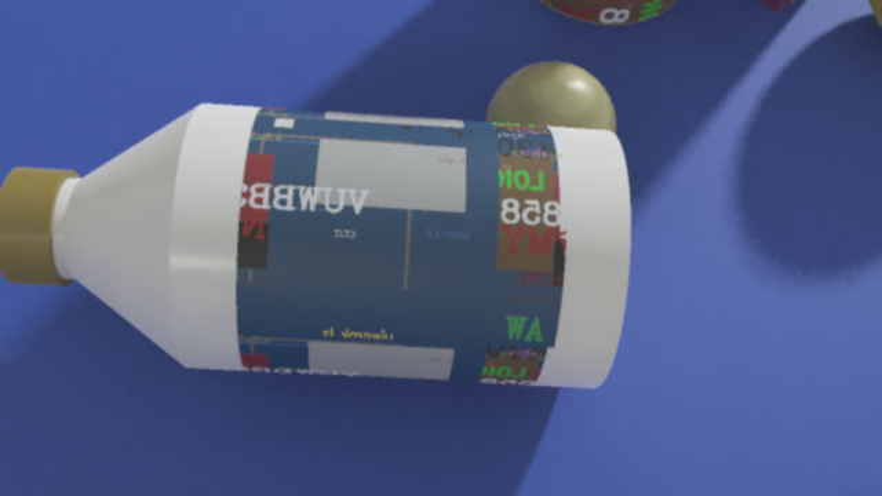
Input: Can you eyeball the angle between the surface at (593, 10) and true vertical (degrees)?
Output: 0
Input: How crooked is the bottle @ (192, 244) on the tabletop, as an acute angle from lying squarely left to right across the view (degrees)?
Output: 1
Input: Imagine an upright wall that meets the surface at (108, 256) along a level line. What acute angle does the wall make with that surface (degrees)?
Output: 33
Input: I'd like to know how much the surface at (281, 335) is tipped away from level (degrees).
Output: 73
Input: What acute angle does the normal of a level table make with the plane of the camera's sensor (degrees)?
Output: 58
